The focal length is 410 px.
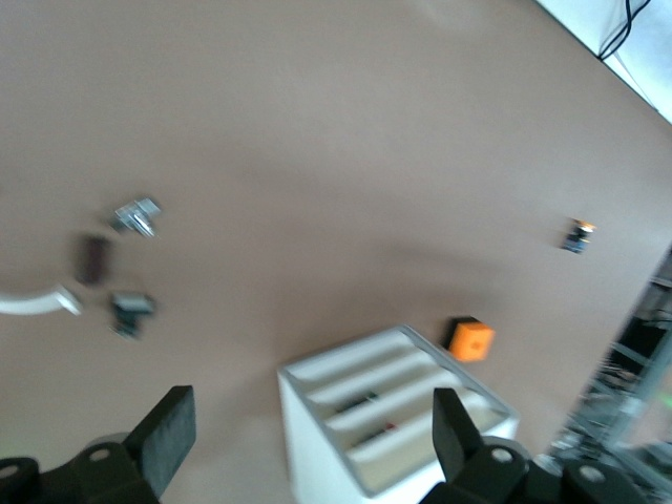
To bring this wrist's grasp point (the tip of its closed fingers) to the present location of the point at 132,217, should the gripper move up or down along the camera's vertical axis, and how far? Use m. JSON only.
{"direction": "up", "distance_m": 0.112}

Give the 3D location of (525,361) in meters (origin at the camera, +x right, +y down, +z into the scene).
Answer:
(0.544, 0.307, 1.182)

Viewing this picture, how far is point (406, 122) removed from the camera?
0.676 m

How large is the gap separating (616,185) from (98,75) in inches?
45.85

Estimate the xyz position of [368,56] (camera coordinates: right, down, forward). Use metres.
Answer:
(0.042, -0.297, 0.600)

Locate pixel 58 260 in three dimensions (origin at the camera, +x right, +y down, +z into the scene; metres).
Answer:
(-0.356, 0.006, 0.510)

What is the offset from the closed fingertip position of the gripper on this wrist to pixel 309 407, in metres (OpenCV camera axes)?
(-0.038, 0.181, 0.488)

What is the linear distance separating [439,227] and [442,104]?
9.14 inches

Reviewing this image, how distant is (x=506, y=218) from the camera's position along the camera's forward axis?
895 millimetres

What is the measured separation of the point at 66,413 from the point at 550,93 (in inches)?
40.07

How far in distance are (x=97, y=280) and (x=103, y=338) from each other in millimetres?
103

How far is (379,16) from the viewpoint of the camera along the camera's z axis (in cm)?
58.4

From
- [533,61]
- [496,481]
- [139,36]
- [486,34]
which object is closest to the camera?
[496,481]

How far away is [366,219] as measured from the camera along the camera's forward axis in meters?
0.715

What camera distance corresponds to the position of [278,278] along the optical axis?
675 millimetres

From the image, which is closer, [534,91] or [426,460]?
[426,460]

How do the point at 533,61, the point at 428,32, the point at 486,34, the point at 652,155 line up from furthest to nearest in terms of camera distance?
the point at 652,155 → the point at 533,61 → the point at 486,34 → the point at 428,32

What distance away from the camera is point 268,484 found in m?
0.857

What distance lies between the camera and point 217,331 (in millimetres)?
659

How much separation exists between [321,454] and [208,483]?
29.6 cm

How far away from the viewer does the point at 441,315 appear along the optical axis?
0.915m

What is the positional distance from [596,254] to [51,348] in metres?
1.273

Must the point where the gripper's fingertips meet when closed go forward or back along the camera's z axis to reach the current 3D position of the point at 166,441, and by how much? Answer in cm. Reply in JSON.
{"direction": "back", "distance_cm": 3.7}

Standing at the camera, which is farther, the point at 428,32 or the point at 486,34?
the point at 486,34

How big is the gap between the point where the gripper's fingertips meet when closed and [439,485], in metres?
0.083

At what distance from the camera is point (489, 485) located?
94 mm

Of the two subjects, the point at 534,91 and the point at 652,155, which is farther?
the point at 652,155
